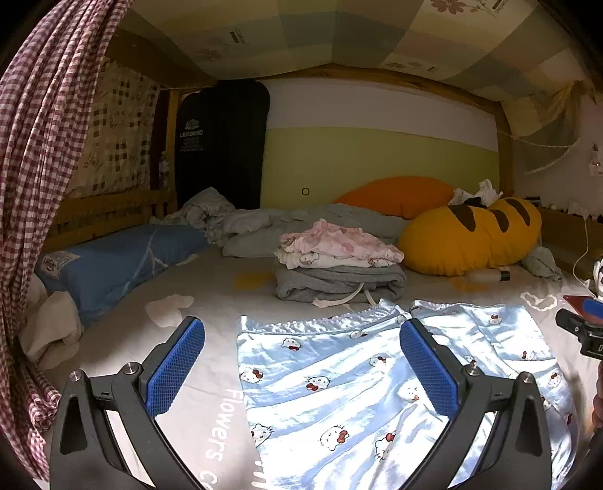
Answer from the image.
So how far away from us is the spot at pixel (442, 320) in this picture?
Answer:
About 0.327 metres
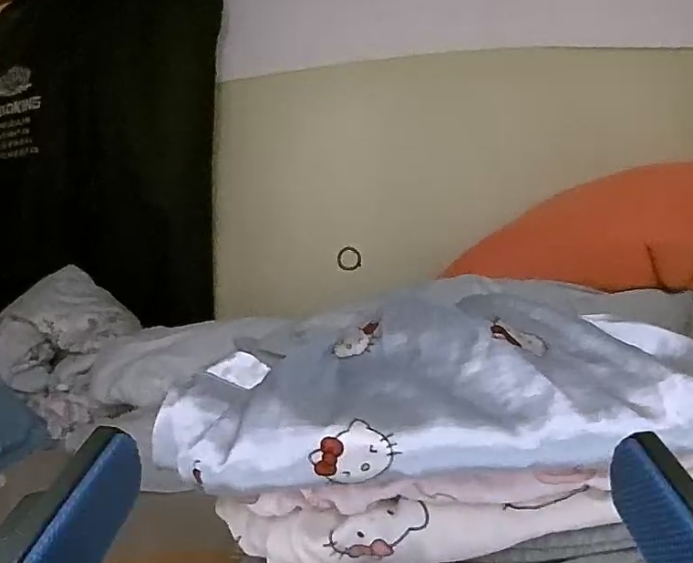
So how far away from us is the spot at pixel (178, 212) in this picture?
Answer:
About 0.882 metres
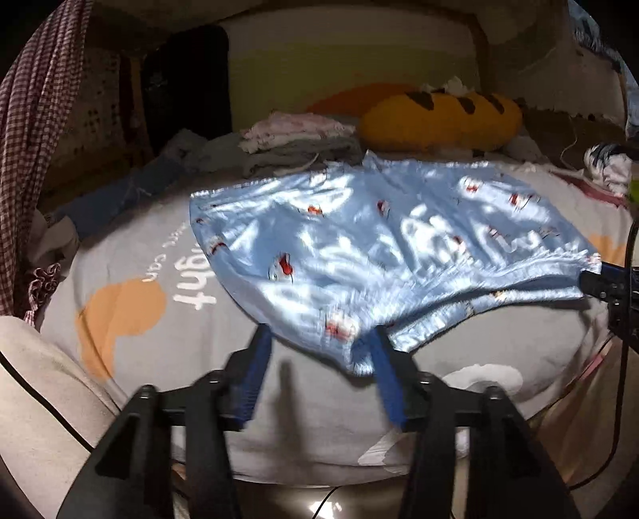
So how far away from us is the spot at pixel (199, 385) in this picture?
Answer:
About 0.068 metres
